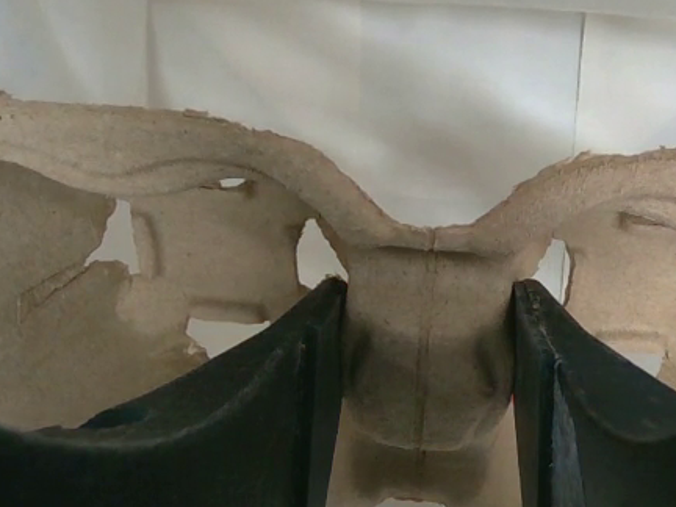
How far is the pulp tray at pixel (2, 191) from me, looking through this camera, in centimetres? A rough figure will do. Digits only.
14
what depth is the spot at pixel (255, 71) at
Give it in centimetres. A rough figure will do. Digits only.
30
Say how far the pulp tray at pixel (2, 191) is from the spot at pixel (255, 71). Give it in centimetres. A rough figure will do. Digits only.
18
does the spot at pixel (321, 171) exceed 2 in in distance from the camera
Yes
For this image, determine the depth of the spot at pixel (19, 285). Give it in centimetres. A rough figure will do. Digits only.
15
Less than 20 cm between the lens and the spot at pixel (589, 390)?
Yes
